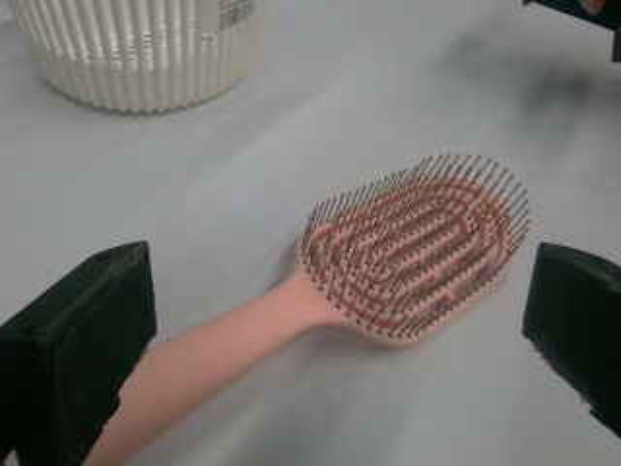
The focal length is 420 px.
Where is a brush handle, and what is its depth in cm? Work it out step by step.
Location: (189, 364)
Endpoints: (178, 334), (215, 392)
Apparent span = √((215 − 178)² + (392 − 334)²) = 69 px
Real span ≈ 2.4 cm
Depth = focal length × real span ÷ apparent span = 420 × 2.4 ÷ 69 = 14.6 cm
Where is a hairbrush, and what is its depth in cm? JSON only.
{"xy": [410, 241], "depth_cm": 20.5}
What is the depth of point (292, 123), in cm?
27.1
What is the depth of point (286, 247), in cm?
20.7
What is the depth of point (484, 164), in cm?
27.8
